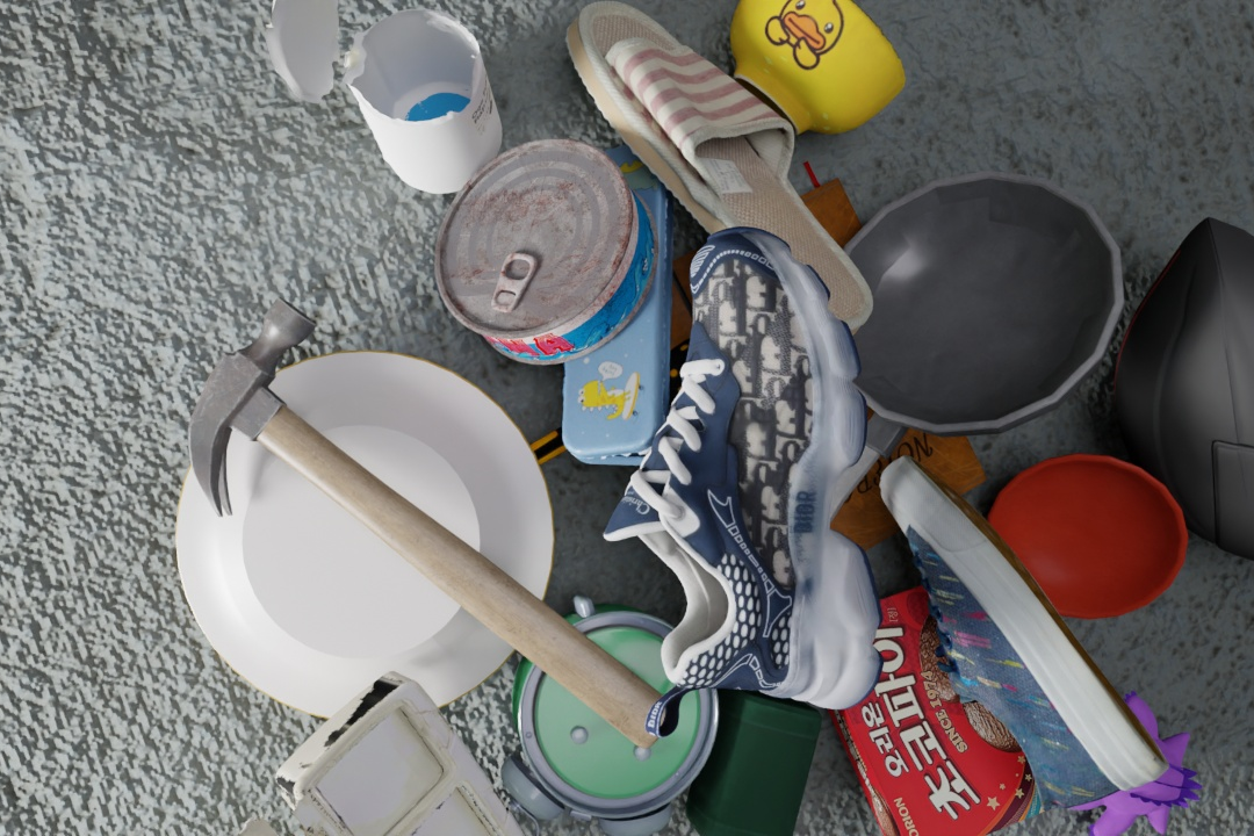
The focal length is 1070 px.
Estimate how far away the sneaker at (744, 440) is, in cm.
57.4
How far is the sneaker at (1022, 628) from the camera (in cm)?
66.4
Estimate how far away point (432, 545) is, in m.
0.60
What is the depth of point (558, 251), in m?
0.62
